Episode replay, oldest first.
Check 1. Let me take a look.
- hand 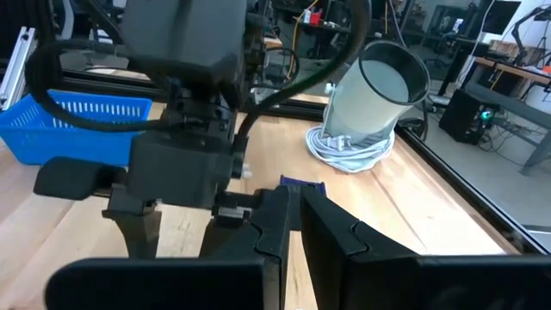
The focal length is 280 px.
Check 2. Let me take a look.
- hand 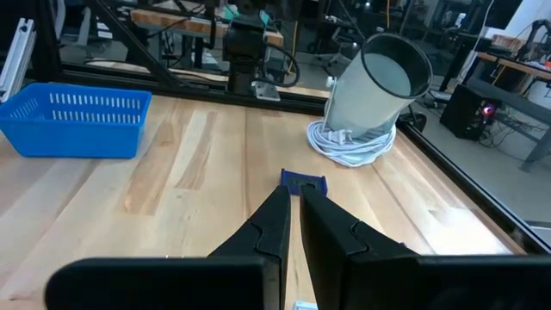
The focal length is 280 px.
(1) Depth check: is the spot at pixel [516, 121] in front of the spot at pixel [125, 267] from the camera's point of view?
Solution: no
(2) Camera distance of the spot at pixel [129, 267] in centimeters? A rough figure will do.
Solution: I'd say 3 centimeters.
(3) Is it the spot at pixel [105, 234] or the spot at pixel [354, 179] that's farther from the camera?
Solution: The spot at pixel [354, 179], I'd say.
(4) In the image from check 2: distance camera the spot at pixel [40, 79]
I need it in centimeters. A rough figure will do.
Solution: 52 centimeters.
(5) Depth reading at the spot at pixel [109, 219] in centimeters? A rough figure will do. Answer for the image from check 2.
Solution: 28 centimeters or so.
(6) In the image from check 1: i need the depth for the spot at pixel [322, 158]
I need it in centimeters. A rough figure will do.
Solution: 46 centimeters from the camera.
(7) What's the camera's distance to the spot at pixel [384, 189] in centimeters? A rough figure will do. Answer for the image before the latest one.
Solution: I'd say 43 centimeters.
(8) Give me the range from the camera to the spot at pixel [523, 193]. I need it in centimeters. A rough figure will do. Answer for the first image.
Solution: Roughly 234 centimeters from the viewpoint.
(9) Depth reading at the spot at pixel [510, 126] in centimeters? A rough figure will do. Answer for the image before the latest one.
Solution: 290 centimeters, roughly.
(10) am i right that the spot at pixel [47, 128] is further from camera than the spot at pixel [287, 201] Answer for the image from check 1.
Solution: yes
